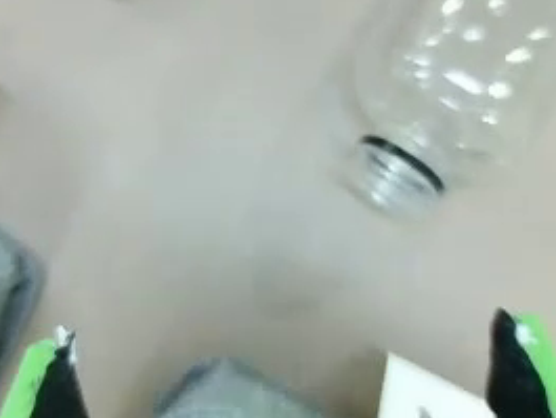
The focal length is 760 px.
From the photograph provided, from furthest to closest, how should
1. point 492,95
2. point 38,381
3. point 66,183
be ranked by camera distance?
point 66,183 > point 492,95 > point 38,381

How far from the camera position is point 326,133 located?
0.35 m

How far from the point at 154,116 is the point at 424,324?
0.515 feet

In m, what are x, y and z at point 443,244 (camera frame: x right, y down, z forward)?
(0.077, 0.017, 0.354)

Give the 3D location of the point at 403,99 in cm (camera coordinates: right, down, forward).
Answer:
(5.2, -4.4, 30.9)

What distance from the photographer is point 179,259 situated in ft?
1.12

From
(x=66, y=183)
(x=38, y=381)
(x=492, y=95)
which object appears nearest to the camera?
(x=38, y=381)

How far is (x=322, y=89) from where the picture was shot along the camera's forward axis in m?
0.35

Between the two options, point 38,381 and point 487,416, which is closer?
point 38,381

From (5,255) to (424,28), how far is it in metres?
0.20

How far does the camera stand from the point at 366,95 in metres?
0.35

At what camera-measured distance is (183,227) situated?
34.1 cm

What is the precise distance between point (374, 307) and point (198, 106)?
0.12 metres

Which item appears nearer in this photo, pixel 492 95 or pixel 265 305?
pixel 492 95

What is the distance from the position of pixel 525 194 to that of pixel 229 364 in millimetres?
162

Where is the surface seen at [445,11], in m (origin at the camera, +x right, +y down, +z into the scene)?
(0.070, -0.082, 0.308)

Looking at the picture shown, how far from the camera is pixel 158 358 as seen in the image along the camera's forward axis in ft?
1.11

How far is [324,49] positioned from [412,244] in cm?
9.9

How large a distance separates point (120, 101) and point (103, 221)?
0.179 ft

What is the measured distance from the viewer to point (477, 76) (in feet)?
1.00

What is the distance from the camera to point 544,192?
360mm

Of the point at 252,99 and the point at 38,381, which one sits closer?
the point at 38,381

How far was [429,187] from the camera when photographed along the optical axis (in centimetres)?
31.1
